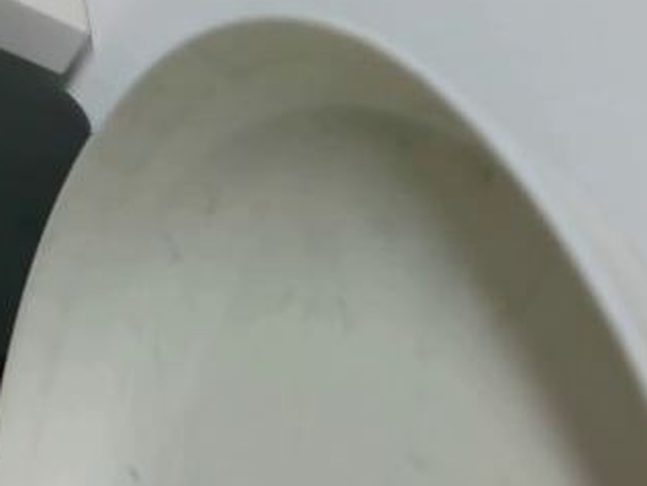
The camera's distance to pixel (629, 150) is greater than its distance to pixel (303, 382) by 17.7 centimetres.
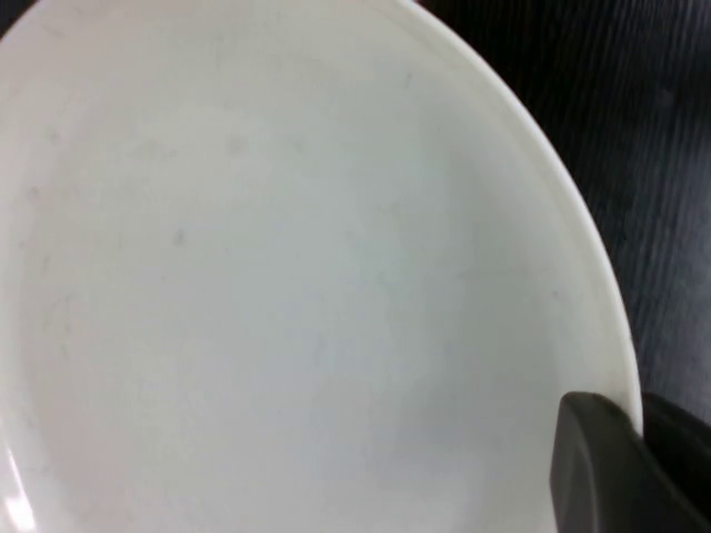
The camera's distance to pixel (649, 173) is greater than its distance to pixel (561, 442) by 22.3 centimetres.
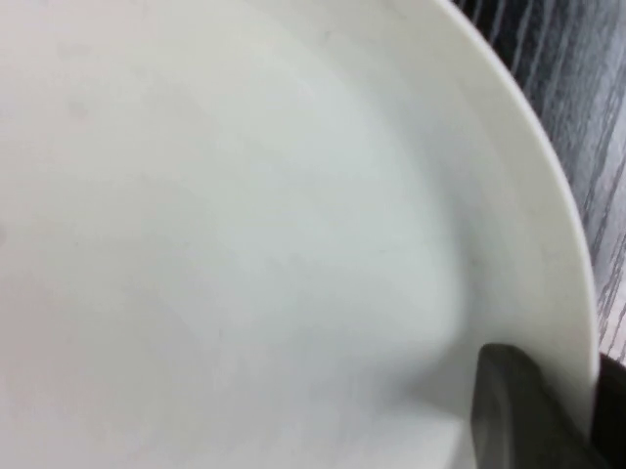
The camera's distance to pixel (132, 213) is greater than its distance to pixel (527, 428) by 3.3 centimetres.
